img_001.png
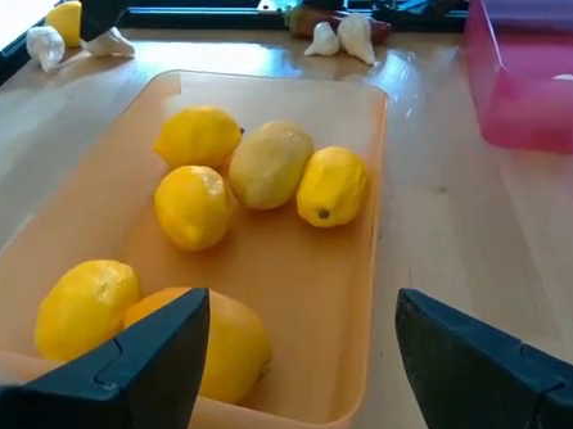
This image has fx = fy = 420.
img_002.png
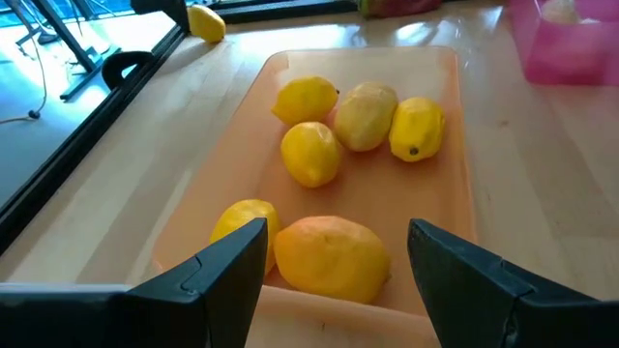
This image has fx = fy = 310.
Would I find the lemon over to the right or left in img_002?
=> right
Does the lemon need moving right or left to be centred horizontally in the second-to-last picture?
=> right
